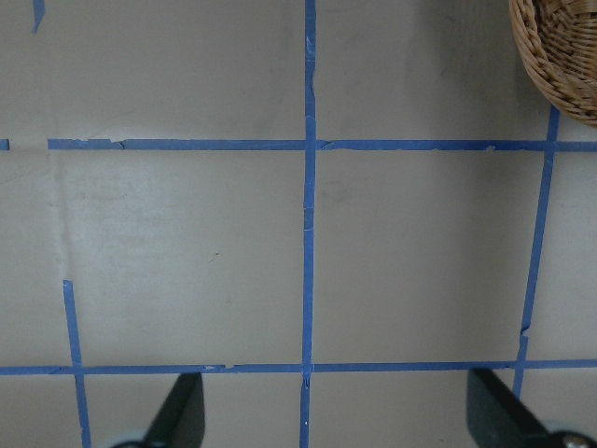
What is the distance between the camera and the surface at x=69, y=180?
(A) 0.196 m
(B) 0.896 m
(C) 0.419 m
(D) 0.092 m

C

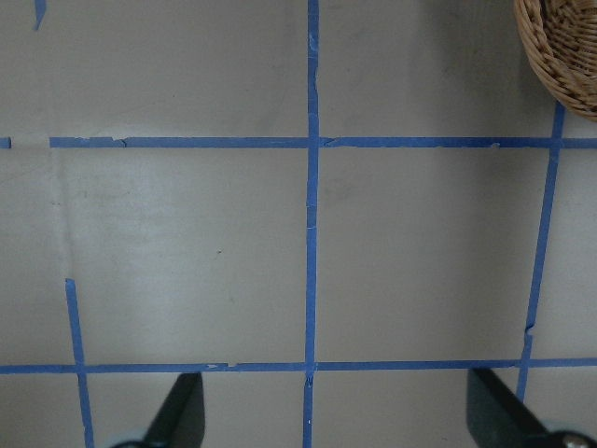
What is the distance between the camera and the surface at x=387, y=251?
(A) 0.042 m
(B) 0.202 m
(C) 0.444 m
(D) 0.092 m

C

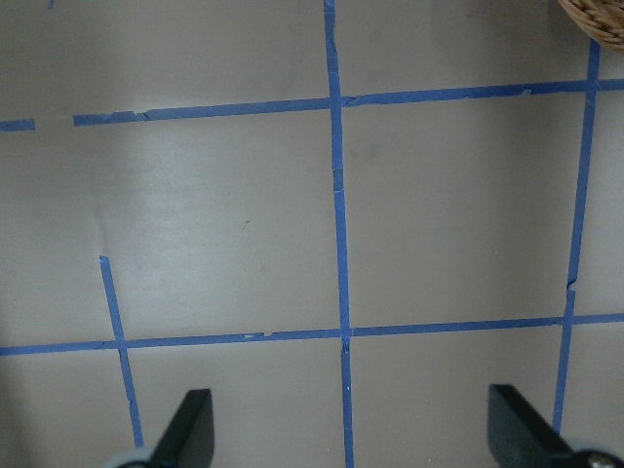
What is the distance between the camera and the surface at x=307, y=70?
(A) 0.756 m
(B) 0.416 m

B

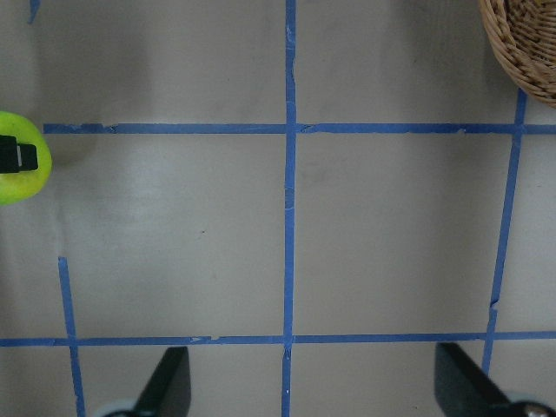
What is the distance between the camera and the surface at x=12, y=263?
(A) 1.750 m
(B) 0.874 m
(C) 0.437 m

C

